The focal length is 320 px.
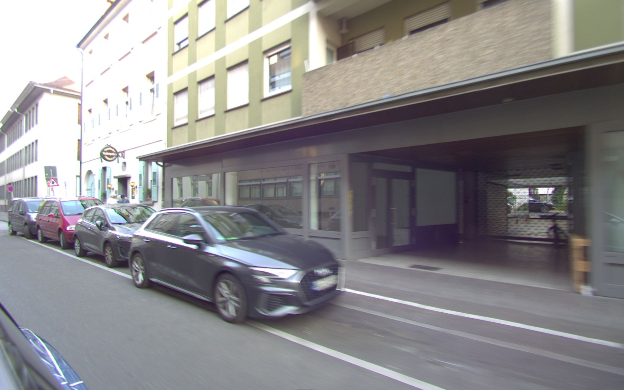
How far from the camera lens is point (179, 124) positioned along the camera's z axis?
43.7 feet

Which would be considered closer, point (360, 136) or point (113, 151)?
point (360, 136)

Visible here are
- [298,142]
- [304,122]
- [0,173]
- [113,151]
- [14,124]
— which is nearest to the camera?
[304,122]

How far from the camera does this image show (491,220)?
12.9m

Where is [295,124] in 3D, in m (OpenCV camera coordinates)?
(-0.25, -1.52, 7.26)

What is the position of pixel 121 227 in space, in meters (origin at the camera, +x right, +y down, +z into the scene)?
(-4.45, 0.78, 7.76)

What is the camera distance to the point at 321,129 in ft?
25.4

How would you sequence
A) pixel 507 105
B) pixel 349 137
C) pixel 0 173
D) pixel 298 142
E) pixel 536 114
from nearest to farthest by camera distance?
1. pixel 536 114
2. pixel 507 105
3. pixel 349 137
4. pixel 298 142
5. pixel 0 173

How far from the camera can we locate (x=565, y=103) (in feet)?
16.3

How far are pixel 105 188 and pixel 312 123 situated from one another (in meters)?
17.0

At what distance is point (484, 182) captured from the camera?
12365mm

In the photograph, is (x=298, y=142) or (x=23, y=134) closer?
(x=298, y=142)

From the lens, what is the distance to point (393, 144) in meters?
6.86

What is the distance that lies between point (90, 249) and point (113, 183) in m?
10.5

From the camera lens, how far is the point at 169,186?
13.4 meters

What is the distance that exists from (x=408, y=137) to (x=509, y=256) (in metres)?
4.00

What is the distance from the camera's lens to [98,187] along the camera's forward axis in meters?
19.0

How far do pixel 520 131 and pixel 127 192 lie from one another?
1777cm

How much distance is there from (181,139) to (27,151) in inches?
1312

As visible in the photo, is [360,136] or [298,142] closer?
[360,136]

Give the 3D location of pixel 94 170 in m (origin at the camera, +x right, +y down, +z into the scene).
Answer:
(-13.02, -1.42, 19.85)

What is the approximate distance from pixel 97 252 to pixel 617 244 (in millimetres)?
10418

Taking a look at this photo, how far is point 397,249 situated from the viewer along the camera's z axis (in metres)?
8.79
